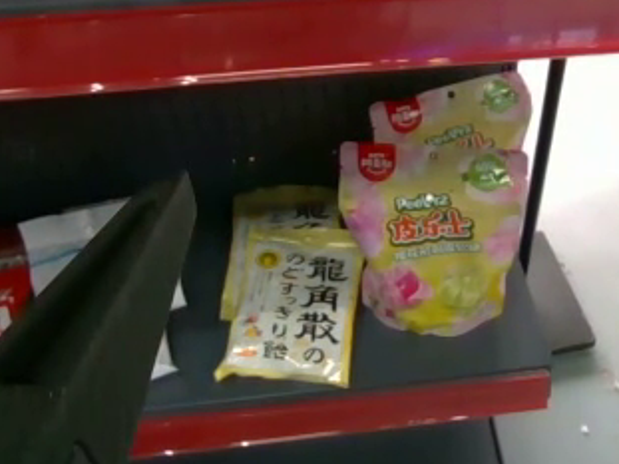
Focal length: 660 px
[INFO] the yellow packet at (x=293, y=325) breadth: 117 millimetres
[INFO] the yellow packet at (x=293, y=325) range from camera: 682 millimetres
